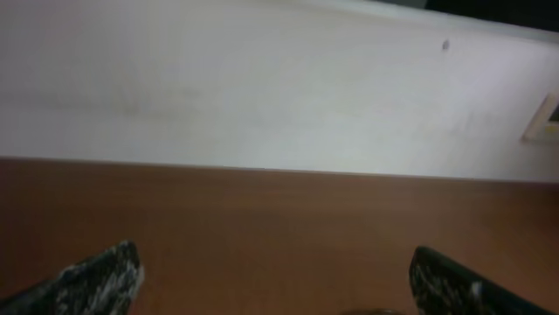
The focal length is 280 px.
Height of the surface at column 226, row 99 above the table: 16.5 cm
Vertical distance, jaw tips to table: 27.6 cm
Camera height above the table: 34.9 cm
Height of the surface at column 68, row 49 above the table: 23.0 cm
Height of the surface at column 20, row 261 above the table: 0.0 cm
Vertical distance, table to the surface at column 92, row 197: 0.0 cm
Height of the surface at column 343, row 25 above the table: 33.9 cm
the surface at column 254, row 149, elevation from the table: 5.3 cm
